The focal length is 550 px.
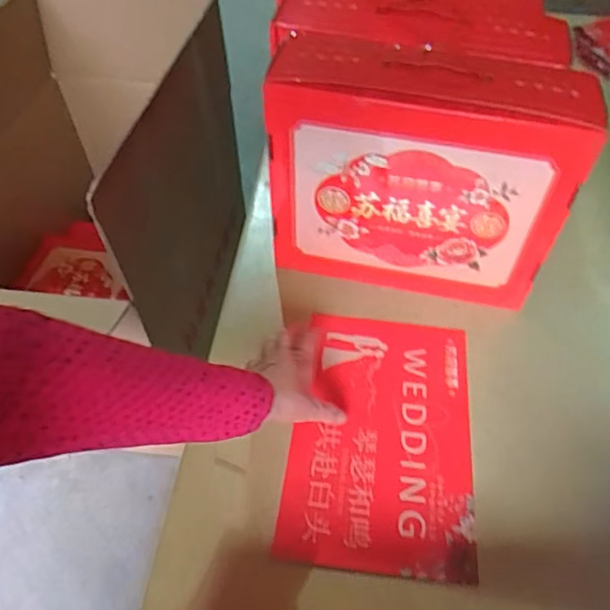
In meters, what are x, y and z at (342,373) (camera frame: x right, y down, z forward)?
(0.046, 0.082, 0.652)

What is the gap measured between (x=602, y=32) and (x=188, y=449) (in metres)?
1.12

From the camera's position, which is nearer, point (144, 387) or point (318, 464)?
point (144, 387)

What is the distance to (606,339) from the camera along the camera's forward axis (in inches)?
25.89

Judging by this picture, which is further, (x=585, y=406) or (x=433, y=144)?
(x=585, y=406)

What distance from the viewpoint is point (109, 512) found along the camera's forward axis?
122.5 centimetres

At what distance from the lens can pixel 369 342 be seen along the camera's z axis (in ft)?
2.21

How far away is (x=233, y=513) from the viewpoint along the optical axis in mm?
550

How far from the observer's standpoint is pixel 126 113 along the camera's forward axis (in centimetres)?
124.7

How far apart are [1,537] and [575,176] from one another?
129.7 cm

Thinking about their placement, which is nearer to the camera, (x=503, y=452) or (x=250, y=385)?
(x=250, y=385)

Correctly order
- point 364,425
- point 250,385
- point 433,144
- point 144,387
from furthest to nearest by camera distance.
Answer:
point 364,425 → point 433,144 → point 250,385 → point 144,387

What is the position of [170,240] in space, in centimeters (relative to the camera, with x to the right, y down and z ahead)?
(-24.8, -11.8, 102.0)

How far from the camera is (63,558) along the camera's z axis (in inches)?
46.88

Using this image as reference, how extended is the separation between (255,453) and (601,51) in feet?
3.29

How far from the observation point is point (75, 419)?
14.40 inches

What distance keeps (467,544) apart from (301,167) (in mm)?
430

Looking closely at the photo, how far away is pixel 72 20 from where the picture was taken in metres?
1.15

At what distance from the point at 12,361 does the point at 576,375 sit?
1.936ft

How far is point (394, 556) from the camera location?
528 millimetres

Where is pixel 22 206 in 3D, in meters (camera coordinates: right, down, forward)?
(-0.625, -0.219, 1.245)

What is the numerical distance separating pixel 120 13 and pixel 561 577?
118.7 centimetres

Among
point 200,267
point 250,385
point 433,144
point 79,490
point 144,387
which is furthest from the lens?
point 79,490
